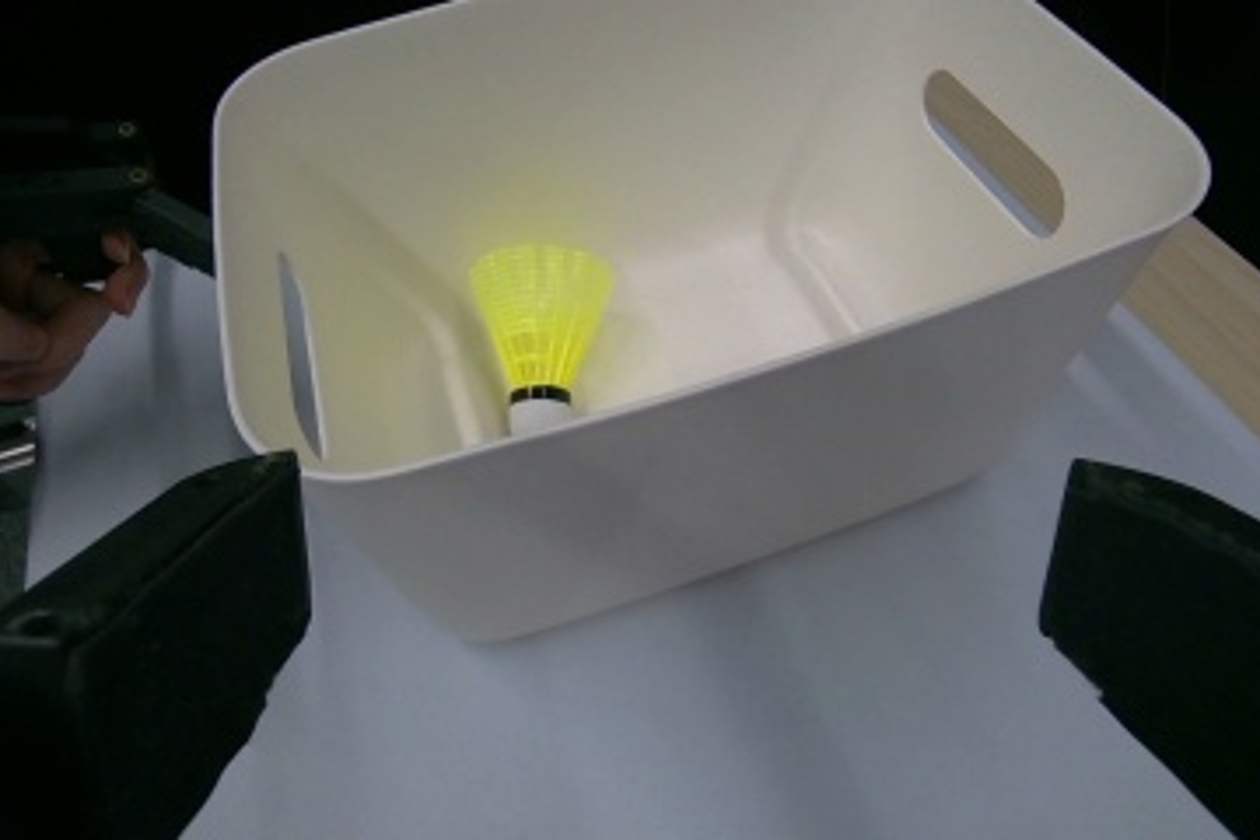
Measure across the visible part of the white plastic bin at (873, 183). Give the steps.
True size ≈ 26.1 cm
Edges: (230, 387), (1183, 133)
Size in pixels = √((1183 - 230)² + (387 - 133)²) = 986 px
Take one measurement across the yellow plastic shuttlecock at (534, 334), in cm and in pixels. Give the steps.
True size ≈ 4.7 cm
Edges: (496, 345), (601, 317)
Size in pixels = √((601 - 496)² + (345 - 317)²) = 109 px
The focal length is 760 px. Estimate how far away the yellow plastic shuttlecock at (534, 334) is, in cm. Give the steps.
Distance from the camera = focal length · true size / size in pixels = 760 · 4.7 / 109 = 32.8 cm
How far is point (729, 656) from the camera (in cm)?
28.2
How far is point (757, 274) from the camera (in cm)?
37.8
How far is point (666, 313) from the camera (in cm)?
36.9
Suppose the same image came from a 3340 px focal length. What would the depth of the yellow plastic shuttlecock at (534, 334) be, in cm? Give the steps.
Distance from the camera = focal length · true size / size in pixels = 3340 · 4.7 / 109 = 144.0 cm
